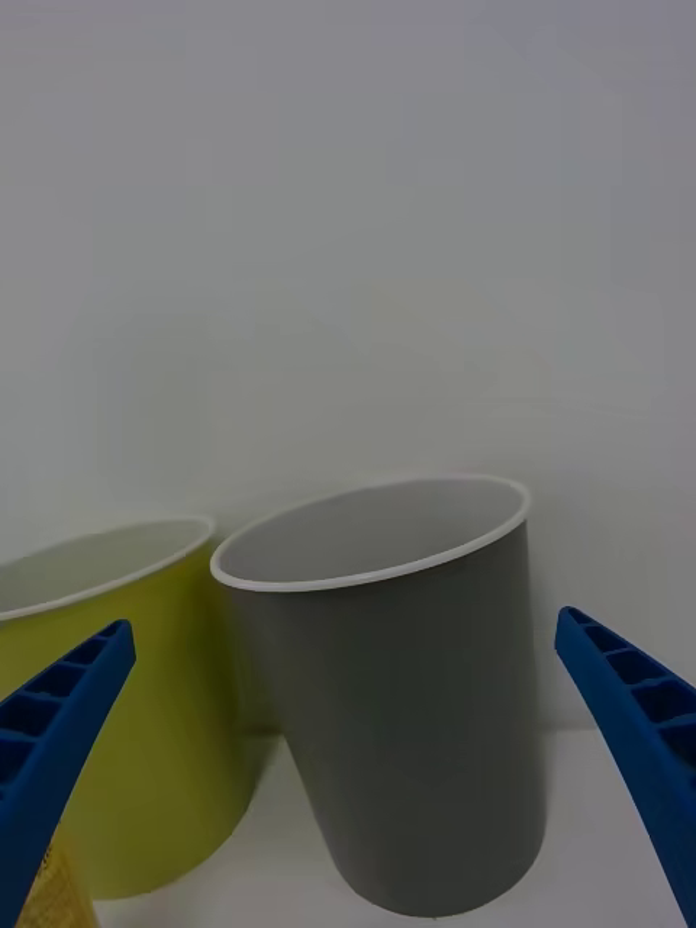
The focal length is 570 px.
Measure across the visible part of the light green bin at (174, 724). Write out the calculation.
Actual size ≈ 28.4 cm
Edges: (84, 537), (183, 874)
Size in pixels = √((183 - 84)² + (874 - 537)²) = 351 px
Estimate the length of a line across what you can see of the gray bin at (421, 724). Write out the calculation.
Actual size ≈ 16.5 cm
Edges: (273, 706), (538, 691)
Size in pixels = √((538 - 273)² + (706 - 691)²) = 265 px
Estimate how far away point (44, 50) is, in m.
0.468
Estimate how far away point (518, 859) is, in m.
0.352
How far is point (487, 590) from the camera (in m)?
0.303
